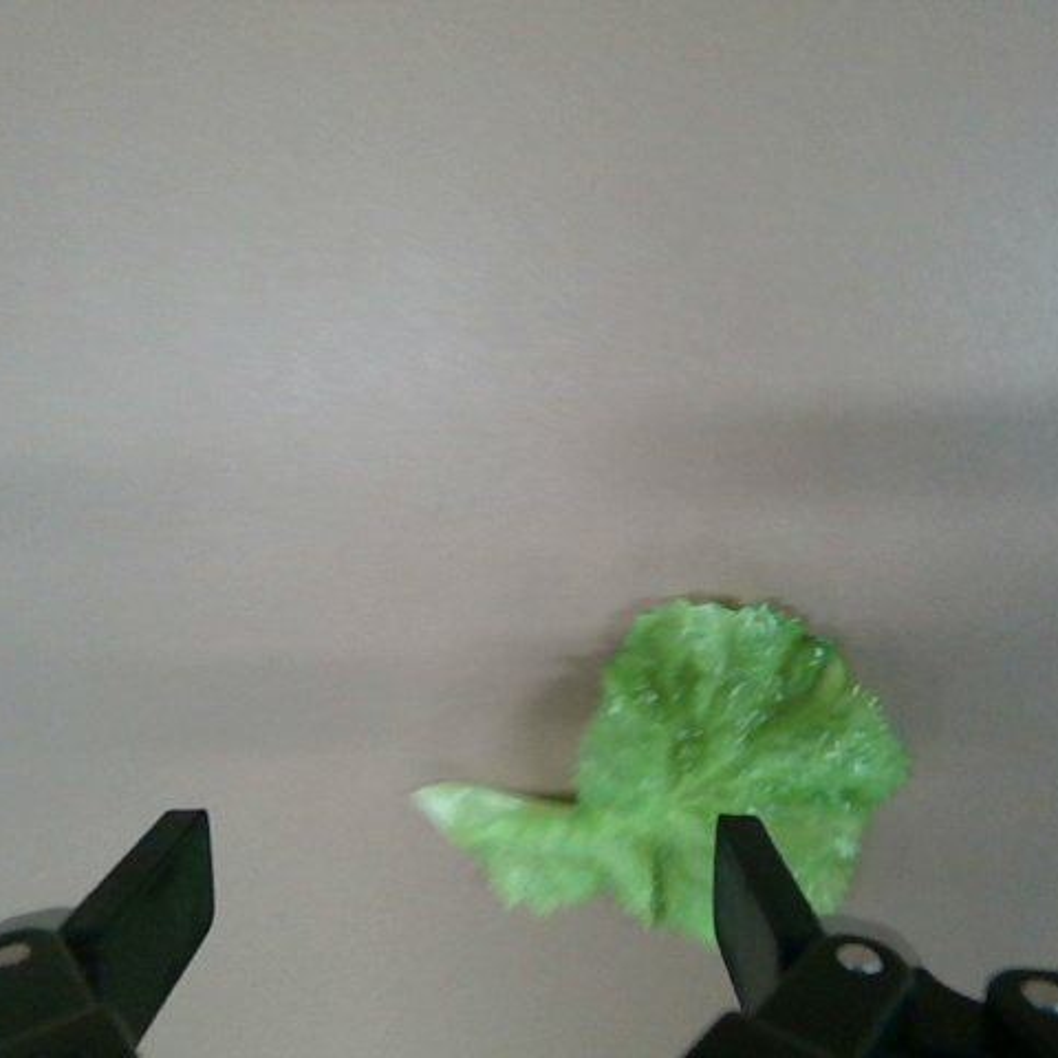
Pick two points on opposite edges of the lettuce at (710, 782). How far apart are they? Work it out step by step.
Real size ≈ 14.4 cm
Edge pixels: (545, 912), (848, 676)
Size in pixels = √((848 - 545)² + (912 - 676)²) = 384 px
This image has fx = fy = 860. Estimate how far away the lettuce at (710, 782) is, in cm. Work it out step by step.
Depth = focal length · real size / size in pixels = 860 · 14.4 / 384 = 32.2 cm
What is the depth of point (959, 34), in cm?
26.0
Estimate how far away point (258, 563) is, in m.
0.321
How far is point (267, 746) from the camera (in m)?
0.333
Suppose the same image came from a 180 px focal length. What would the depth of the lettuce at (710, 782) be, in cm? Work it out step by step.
Depth = focal length · real size / size in pixels = 180 · 14.4 / 384 = 6.8 cm
